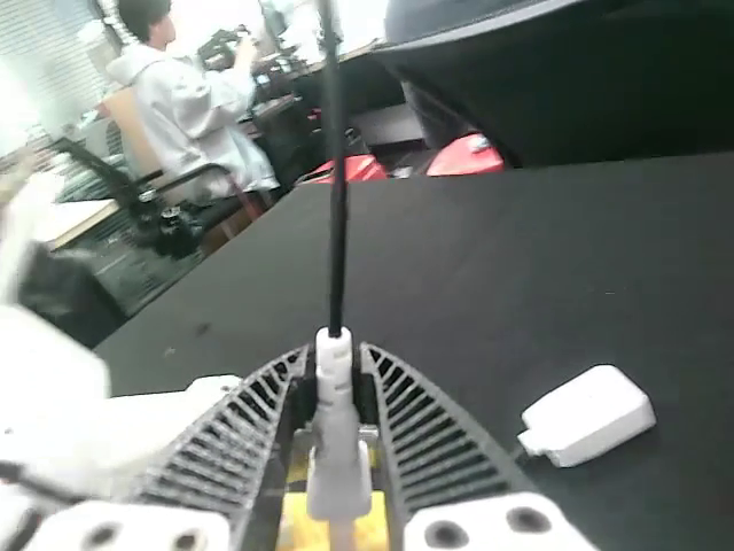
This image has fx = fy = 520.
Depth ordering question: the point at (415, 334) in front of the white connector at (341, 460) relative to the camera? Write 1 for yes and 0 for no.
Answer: 0
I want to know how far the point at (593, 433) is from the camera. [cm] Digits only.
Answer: 24.1
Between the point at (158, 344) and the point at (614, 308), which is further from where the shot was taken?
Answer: point at (158, 344)
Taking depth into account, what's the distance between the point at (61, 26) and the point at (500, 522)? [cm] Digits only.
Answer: 329.7
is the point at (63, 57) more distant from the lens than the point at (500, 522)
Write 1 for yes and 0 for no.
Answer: 1
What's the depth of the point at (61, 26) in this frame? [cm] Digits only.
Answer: 268.3
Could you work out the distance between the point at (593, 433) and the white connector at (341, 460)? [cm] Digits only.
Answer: 16.9
